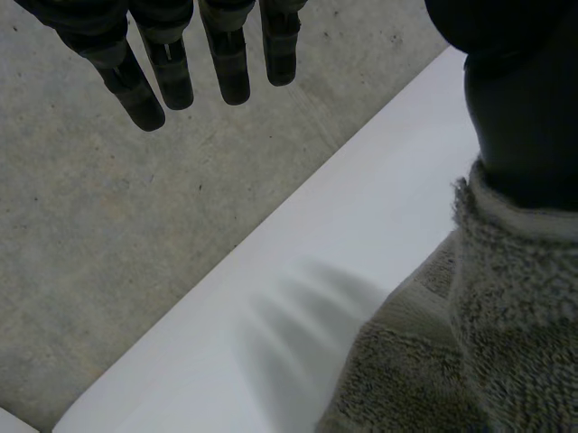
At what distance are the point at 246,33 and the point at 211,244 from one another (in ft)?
1.019

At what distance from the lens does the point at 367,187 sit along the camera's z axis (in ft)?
1.343

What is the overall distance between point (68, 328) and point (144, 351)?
107mm

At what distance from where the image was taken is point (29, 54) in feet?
1.356

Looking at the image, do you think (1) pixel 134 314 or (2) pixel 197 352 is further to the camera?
(1) pixel 134 314

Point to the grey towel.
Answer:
[470,353]

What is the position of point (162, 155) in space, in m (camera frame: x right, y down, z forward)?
(-0.174, -0.087, 0.480)

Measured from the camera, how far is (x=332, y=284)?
0.301m

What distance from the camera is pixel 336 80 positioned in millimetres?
572

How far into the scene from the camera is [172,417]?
0.957 ft

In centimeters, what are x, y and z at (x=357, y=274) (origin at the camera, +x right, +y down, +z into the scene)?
(5.5, 4.6, 29.2)

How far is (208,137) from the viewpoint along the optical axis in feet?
1.646

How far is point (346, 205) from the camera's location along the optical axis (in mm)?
406

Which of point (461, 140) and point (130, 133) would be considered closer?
point (461, 140)

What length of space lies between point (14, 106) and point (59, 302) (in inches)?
9.56

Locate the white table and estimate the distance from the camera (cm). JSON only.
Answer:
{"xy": [272, 308], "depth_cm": 33.1}

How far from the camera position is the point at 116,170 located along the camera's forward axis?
0.460 metres

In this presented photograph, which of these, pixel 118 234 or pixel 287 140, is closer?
pixel 118 234

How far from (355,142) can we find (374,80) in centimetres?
13.1
